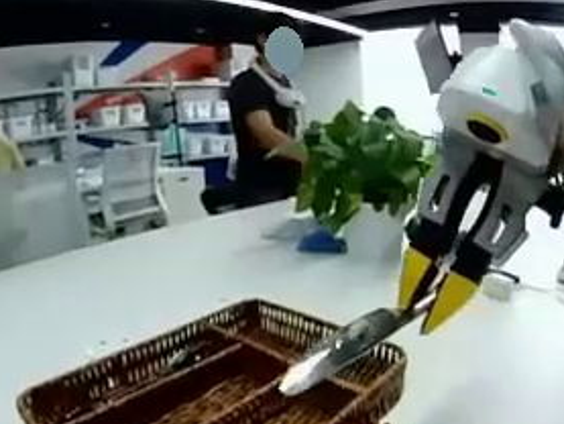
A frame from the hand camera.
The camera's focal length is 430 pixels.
At what distance from the camera does point x=125, y=227 appear in m? Roughly is fine. Answer in a sentence.
=> Point x=125, y=227 has a depth from the camera of 2.7 meters.
For this image, determine the depth of point x=381, y=72. In m, please. Roughly is fine. Answer in a sentence.
=> From the look of it, point x=381, y=72 is 5.4 meters from the camera.
Estimate the distance that separates point x=200, y=184 and point x=27, y=237. In m, please. Roughly is fine. Answer in a sentence.
=> The straight-line distance between point x=200, y=184 and point x=27, y=237 is 2.0 meters.
